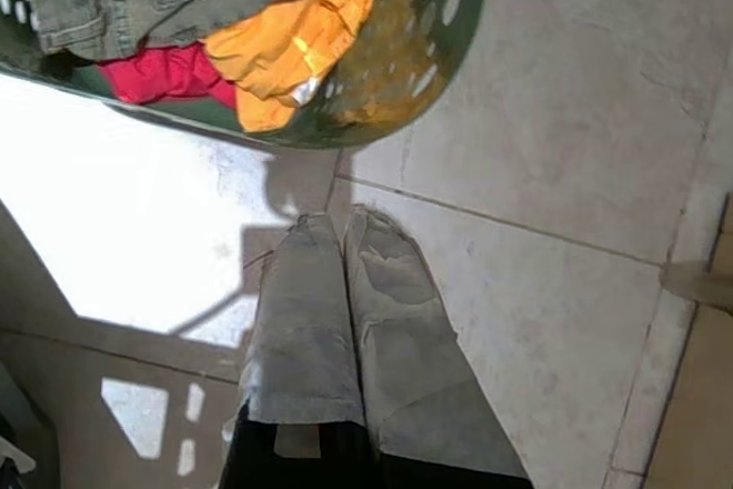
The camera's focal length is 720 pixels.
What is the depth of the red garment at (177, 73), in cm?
55.7
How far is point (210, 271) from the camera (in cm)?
63.1
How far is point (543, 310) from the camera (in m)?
0.672
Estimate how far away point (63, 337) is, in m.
0.621
